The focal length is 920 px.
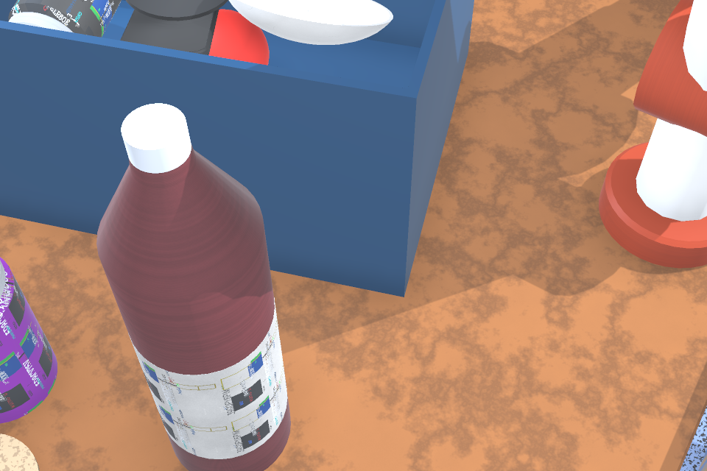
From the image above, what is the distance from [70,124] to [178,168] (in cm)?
27.3

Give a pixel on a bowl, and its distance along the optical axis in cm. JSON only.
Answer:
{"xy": [317, 12], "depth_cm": 85.2}

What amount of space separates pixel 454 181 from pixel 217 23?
0.829ft

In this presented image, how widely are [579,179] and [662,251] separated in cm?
11.0

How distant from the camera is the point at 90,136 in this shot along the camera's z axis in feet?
2.220

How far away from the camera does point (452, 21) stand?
2.286 feet

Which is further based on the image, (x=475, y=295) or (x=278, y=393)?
(x=475, y=295)

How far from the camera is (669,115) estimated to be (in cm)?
66.3

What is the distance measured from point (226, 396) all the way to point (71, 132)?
9.93 inches

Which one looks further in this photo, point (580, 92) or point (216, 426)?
point (580, 92)

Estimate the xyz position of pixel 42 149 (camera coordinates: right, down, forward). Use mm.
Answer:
(-238, -66, 705)

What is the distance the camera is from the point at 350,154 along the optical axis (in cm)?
62.1

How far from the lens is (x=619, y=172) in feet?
2.535

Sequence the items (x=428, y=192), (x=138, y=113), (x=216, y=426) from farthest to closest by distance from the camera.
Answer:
(x=428, y=192) → (x=216, y=426) → (x=138, y=113)

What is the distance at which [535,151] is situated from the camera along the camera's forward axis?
0.835 meters

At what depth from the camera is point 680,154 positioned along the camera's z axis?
69.0cm

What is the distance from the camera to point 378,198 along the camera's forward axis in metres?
0.650

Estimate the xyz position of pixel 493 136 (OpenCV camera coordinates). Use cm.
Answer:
(12.8, -9.1, 84.7)
